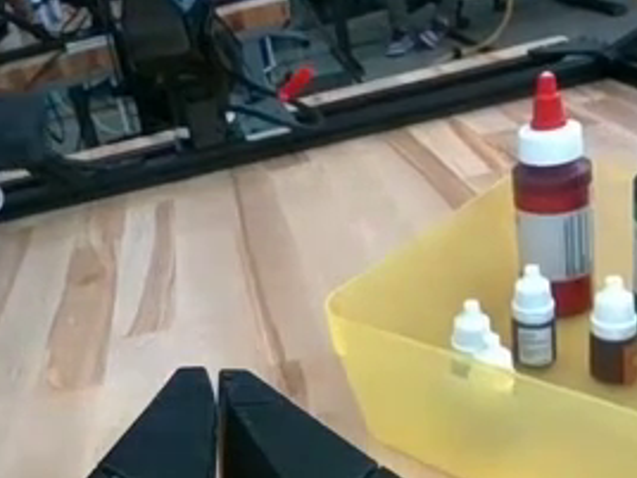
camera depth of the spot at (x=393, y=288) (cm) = 36.4
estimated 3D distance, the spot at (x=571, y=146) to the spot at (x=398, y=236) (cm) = 16.9
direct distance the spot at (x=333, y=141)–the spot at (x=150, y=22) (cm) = 20.4
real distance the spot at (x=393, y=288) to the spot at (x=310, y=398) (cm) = 7.1
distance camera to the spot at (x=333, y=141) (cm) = 75.1
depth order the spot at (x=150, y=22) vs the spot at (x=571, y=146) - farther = spot at (x=150, y=22)
